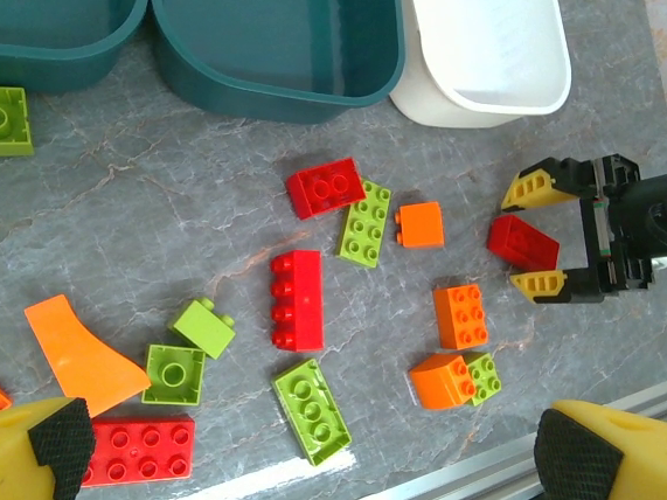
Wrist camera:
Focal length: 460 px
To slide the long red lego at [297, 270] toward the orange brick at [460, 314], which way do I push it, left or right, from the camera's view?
right
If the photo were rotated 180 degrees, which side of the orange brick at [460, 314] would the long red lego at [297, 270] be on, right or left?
right
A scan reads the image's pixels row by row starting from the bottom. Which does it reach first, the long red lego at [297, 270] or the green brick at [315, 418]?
the green brick
